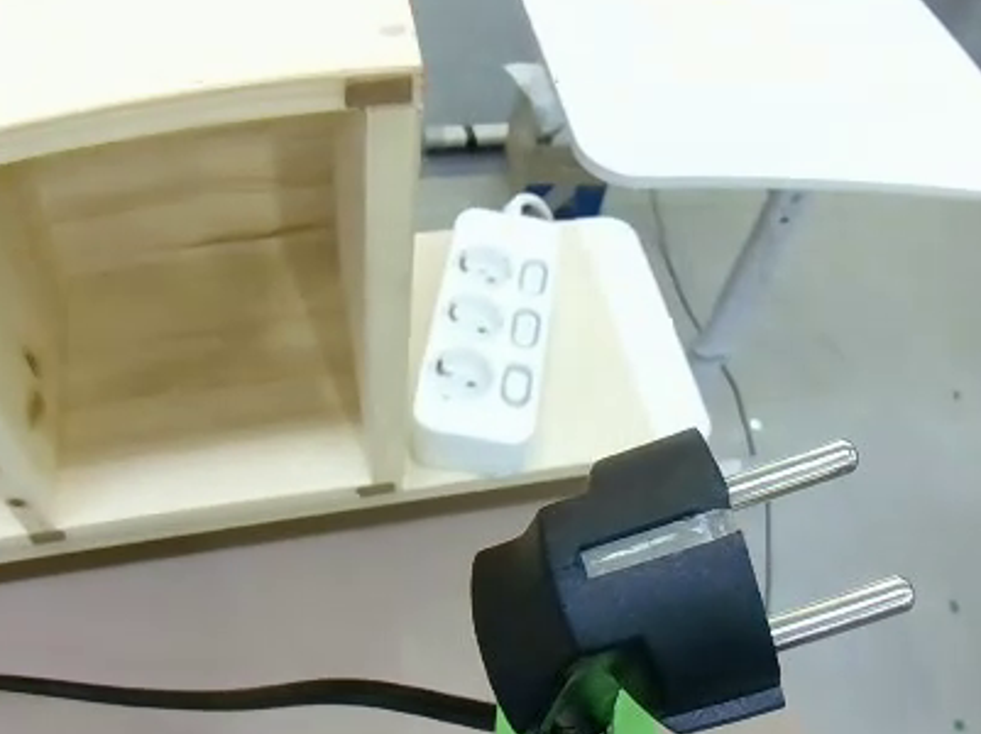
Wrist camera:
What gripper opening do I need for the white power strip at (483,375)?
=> About 69 millimetres
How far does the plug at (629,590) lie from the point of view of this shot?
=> About 115 millimetres
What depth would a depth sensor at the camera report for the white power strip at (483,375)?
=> About 500 millimetres
